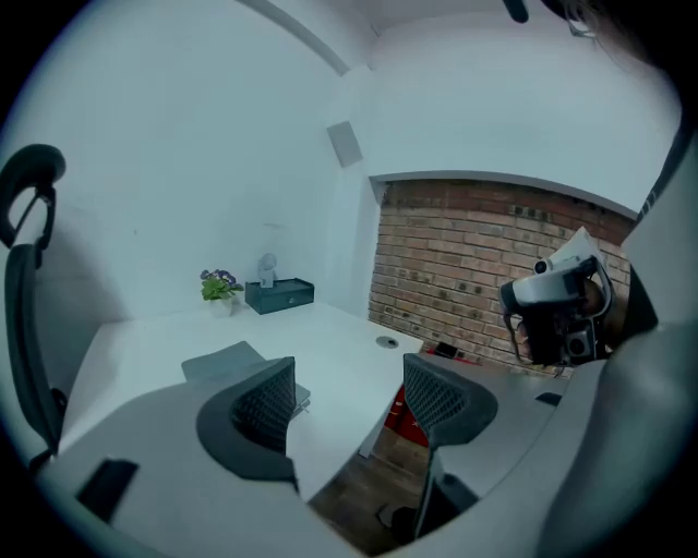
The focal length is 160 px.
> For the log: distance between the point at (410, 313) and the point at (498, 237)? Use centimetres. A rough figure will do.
Somewhere around 58 centimetres.
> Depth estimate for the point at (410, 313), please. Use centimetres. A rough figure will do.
Somewhere near 87 centimetres.
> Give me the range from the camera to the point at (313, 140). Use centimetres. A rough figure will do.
Somewhere near 63 centimetres.
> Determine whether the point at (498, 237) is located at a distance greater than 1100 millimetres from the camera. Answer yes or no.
No
